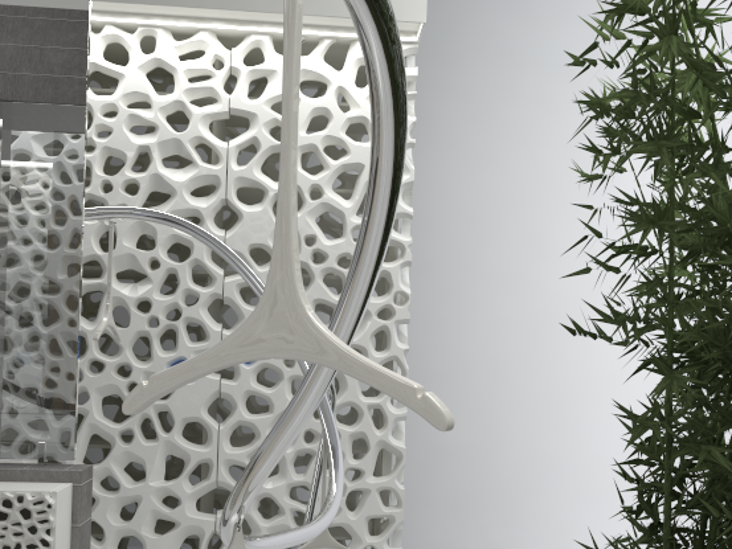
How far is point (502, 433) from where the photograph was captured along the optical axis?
8.61 m

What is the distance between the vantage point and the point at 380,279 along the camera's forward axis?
7.23 metres

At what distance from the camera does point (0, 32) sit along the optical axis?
4111mm

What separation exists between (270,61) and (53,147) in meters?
2.49

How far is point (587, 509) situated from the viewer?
8598mm

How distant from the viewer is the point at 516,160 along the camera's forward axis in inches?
345

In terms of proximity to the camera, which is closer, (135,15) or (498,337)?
(135,15)

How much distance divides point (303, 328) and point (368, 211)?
32.0 inches

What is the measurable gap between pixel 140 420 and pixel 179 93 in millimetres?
1741

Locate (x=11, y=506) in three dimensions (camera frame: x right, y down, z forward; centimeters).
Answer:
(-115, 75, 388)

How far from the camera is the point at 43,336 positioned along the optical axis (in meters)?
4.05

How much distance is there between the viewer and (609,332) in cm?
870

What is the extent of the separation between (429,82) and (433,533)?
333 centimetres

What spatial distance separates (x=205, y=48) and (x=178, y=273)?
1.21 meters

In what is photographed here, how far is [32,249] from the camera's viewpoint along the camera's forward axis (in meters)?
4.06

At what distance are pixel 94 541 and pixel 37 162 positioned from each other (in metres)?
2.81

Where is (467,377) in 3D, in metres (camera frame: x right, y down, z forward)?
(0.75, 0.76, 8.63)

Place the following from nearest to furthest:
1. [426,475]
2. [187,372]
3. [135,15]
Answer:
[187,372] → [135,15] → [426,475]

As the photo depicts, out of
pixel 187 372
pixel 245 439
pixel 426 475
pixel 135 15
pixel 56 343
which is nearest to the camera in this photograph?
pixel 187 372

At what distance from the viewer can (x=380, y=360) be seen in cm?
634

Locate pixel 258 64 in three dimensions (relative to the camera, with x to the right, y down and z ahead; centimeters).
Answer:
(-63, -124, 710)

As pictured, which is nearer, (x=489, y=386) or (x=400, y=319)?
(x=400, y=319)
